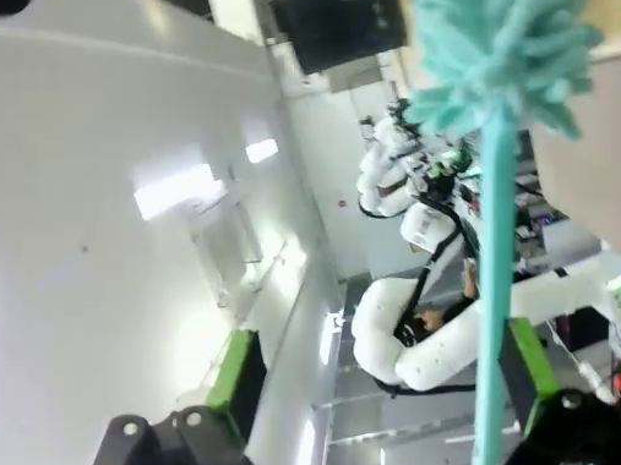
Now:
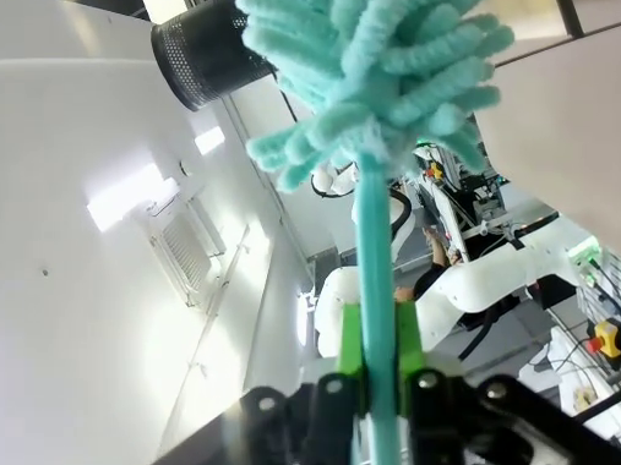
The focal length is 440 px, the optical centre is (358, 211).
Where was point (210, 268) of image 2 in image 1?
[245, 273]
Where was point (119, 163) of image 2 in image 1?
[172, 157]
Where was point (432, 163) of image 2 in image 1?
[479, 196]
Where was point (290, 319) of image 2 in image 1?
[316, 337]
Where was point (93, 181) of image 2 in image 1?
[143, 171]
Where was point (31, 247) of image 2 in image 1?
[75, 221]
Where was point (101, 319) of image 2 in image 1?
[133, 303]
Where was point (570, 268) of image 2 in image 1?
[607, 301]
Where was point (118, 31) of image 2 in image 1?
[188, 29]
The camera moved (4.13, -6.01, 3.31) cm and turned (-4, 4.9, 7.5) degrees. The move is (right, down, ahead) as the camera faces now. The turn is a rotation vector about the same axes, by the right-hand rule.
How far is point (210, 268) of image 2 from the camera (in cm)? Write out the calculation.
Match in image 1: (245, 273)
Lens distortion: too large to triangulate
Depth ≈ 349.1 cm
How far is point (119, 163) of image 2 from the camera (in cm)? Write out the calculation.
Match in image 1: (172, 157)
Lens distortion: too large to triangulate
Depth ≈ 270.7 cm
